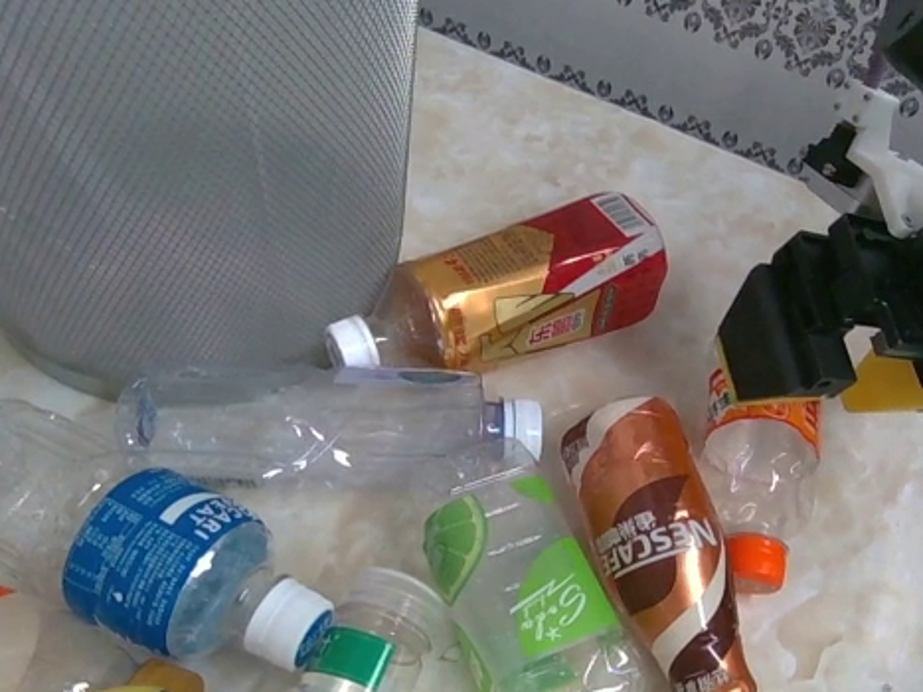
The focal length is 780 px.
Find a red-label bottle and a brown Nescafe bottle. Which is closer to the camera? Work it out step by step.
Red-label bottle: pixel (518, 295), depth: about 38.2 cm
Brown Nescafe bottle: pixel (665, 564), depth: about 31.6 cm
Comparison: 31.6 < 38.2
Closer: brown Nescafe bottle
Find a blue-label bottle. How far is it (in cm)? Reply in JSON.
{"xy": [163, 550], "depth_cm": 27.6}
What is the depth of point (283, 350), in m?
0.377
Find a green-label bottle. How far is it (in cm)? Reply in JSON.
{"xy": [526, 602], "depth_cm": 29.0}
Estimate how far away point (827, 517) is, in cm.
40.5
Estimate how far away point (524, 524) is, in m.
0.309
